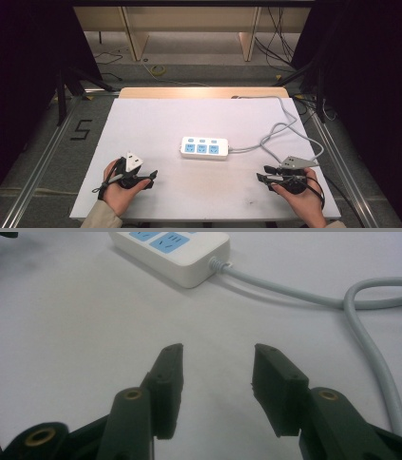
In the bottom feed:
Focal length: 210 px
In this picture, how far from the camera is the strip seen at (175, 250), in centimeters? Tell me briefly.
The camera is separated from the strip seen at (175, 250) by 21.3 cm.
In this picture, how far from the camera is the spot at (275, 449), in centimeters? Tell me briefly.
The camera is separated from the spot at (275, 449) by 12.7 cm.
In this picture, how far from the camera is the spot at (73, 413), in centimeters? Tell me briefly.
The camera is separated from the spot at (73, 413) by 15.3 cm.
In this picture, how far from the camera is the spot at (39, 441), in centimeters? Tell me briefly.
The camera is separated from the spot at (39, 441) by 5.3 cm.
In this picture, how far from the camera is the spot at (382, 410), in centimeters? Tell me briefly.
The camera is separated from the spot at (382, 410) by 13.3 cm.
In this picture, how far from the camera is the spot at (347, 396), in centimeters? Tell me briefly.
The camera is separated from the spot at (347, 396) by 14.0 cm.
